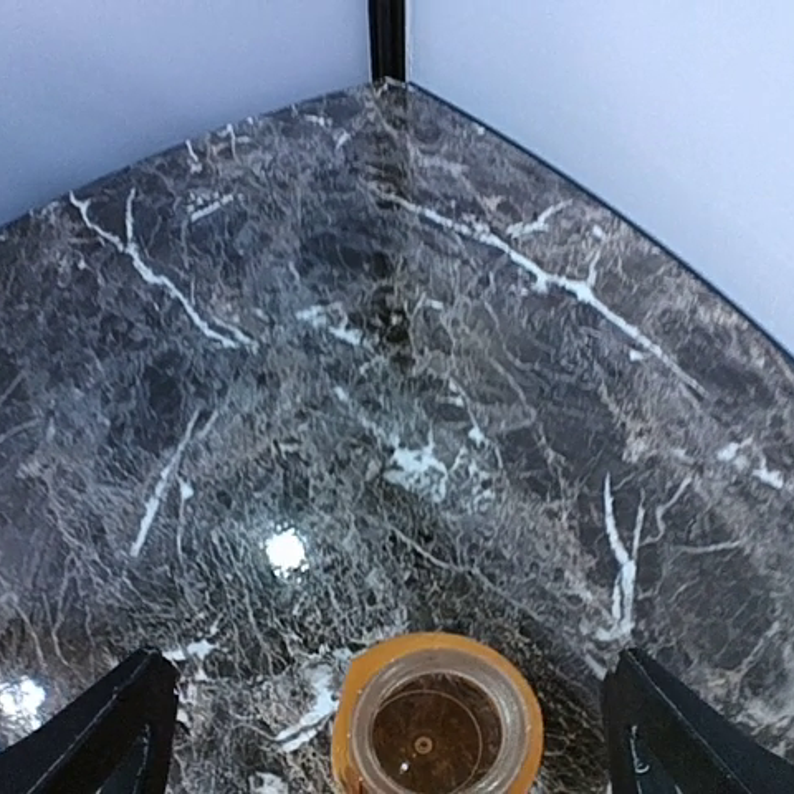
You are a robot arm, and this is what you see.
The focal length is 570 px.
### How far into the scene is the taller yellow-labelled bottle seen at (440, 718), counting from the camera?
The taller yellow-labelled bottle seen at (440, 718) sits about 4.4 inches away.

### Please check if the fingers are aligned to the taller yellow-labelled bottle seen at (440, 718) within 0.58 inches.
no

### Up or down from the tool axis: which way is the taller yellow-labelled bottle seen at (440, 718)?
To aim directly at the taller yellow-labelled bottle seen at (440, 718), the end effector must shift, in its own frame, down.

